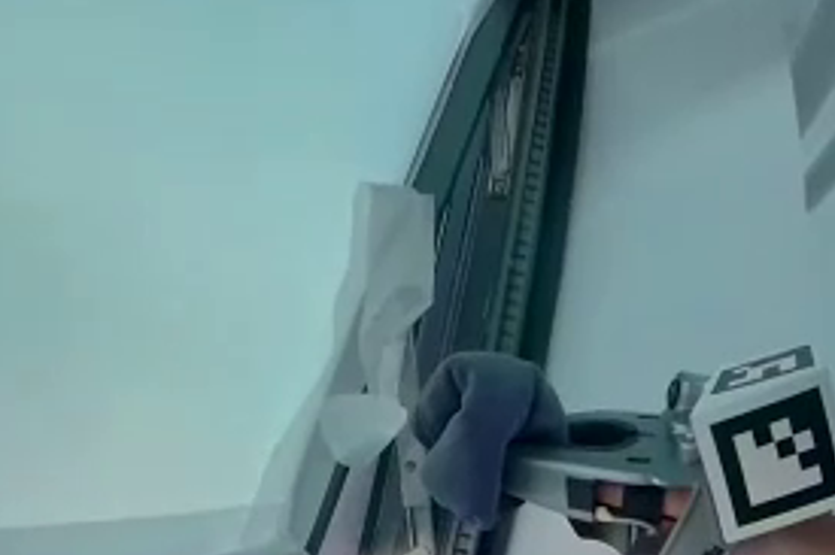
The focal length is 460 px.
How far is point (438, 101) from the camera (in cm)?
49.6
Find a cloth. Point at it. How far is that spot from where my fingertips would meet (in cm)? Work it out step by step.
Where the fingertips would meet: at (435, 550), depth ≈ 11.0 cm
Cloth: at (487, 401), depth ≈ 24.6 cm
Ahead = object depth − fingertip depth = 24.6 − 11.0 = 13.6 cm
Right of the fingertips ≈ 3.8 cm
Down from the fingertips ≈ -2.0 cm
Total distance = √(ahead² + right² + down²) = √(13.6² + 3.8² + (-2.0)²) = 14.3 cm
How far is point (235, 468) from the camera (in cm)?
38.6
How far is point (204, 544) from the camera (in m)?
0.374
